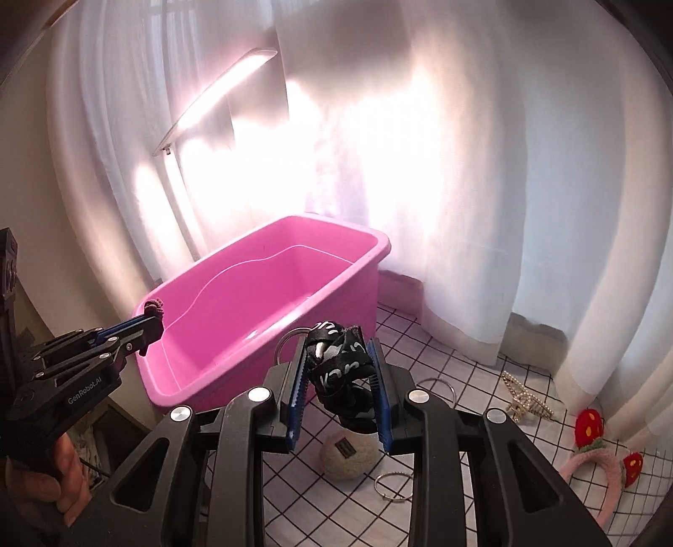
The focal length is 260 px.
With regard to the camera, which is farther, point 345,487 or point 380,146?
point 380,146

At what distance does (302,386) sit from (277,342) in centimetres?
15.9

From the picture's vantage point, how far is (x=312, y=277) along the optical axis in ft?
1.75

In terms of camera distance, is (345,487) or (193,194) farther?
(193,194)

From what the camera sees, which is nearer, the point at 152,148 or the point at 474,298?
the point at 474,298

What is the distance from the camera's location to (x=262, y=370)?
259 mm

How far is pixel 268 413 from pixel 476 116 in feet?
0.85

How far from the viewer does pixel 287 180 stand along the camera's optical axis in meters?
0.46

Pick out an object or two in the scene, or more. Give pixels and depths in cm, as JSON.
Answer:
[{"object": "black printed strap", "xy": [341, 366], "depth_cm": 10.2}]

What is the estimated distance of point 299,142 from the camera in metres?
0.35

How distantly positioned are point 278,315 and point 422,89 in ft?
1.56

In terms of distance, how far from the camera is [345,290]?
0.953 ft

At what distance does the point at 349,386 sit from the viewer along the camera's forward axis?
4.01 inches

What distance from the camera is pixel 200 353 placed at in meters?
0.43

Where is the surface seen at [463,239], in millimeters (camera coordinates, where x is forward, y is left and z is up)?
(264, -140, 54)

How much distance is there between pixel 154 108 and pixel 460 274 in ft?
2.12

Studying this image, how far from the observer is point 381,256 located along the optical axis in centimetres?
32.5

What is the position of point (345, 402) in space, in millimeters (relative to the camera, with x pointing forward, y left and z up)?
(101, -3, -48)
